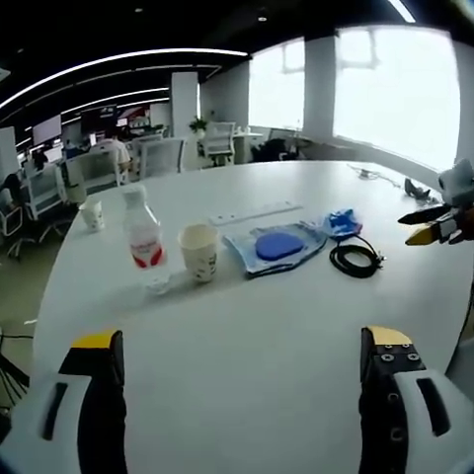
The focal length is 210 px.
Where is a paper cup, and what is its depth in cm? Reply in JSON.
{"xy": [197, 239], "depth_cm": 35.4}
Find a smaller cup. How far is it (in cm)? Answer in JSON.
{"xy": [91, 207], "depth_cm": 48.0}
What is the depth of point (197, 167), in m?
3.022
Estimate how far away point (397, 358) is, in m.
0.061
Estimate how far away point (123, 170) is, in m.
1.952
